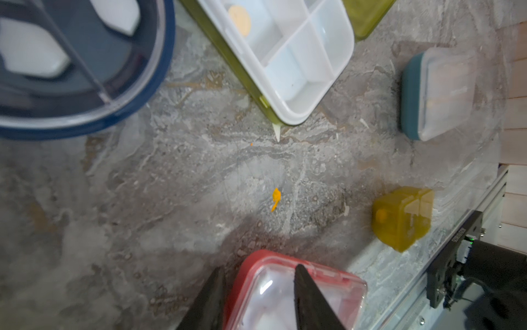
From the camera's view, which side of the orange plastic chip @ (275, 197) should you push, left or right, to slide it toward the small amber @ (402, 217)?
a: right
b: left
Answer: b
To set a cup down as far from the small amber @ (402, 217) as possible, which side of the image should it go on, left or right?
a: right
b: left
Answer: b
